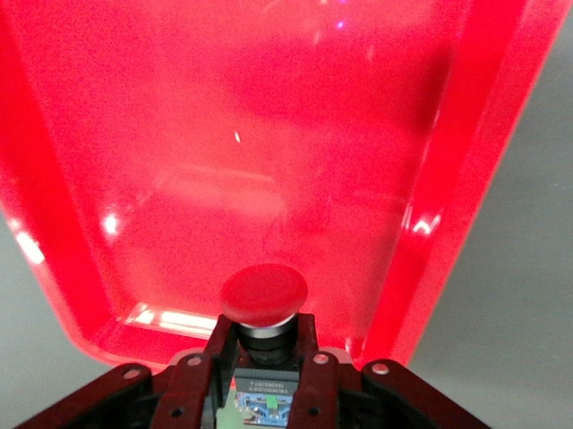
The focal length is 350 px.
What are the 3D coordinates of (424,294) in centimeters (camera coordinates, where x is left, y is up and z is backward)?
(-7.9, -4.5, -20.2)

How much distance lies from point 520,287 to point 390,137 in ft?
0.46

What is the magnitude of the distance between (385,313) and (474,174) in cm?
12.3

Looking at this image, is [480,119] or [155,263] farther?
[155,263]

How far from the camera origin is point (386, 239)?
0.713 ft

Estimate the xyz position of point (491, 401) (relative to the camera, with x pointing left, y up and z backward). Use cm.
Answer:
(-17.6, -16.1, -30.0)

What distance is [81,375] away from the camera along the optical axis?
15.25 inches

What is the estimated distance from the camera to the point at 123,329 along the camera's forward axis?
307mm

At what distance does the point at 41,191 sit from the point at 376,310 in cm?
23.9

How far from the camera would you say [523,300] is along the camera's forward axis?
0.759 ft

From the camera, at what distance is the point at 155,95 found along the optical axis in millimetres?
185

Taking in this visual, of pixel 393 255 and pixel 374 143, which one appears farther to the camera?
pixel 393 255

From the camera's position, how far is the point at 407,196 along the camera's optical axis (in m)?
0.20

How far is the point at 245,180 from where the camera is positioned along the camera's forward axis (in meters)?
0.21

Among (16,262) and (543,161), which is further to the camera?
(16,262)

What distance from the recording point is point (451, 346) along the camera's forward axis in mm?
268

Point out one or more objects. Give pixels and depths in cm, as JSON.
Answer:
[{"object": "shallow red plastic tray", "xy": [269, 135], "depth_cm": 18.9}]

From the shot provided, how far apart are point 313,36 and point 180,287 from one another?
0.671ft
